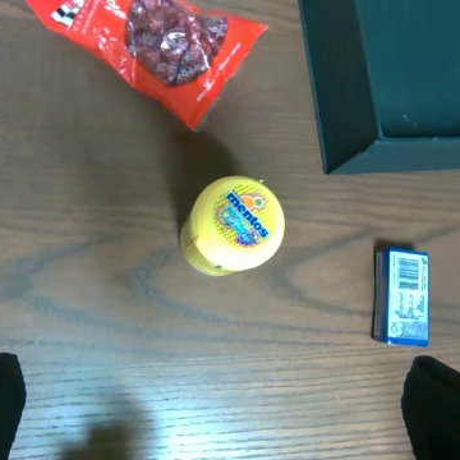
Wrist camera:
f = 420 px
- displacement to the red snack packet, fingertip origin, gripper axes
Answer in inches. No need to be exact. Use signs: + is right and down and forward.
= [-1, -2, 11]
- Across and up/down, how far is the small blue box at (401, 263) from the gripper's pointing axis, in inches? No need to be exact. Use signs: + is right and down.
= [6, 4]
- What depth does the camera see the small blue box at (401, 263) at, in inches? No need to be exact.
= 13
